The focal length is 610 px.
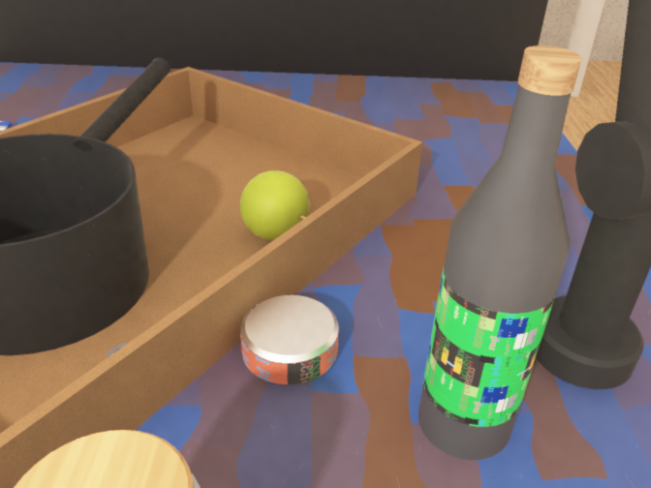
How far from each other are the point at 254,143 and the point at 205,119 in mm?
111

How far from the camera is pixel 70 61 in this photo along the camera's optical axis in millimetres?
1127

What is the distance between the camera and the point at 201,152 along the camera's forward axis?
0.860 m

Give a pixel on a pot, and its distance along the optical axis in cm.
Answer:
(29, 203), 66.6 cm

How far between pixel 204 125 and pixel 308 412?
1.851ft

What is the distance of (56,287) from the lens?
51.4 cm

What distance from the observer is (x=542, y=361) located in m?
0.539

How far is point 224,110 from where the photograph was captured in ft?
3.003

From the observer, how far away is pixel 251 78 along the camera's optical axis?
1.107 meters

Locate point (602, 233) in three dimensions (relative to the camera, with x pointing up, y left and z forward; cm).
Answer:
(0.8, -21.7, 46.7)

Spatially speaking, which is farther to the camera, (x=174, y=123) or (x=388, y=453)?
(x=174, y=123)

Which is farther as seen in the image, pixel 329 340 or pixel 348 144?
pixel 348 144

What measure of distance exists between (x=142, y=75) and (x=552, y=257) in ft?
1.757

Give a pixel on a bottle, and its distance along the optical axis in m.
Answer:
(501, 272), 0.360 m

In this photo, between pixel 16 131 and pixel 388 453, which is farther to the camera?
pixel 16 131

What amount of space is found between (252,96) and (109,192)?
0.957 feet

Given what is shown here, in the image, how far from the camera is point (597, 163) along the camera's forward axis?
444 mm

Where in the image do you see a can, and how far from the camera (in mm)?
(290, 340), 516 mm

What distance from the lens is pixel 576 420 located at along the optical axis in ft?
1.623

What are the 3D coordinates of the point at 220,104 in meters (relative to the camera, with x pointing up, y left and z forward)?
(0.207, 0.155, 0.913)
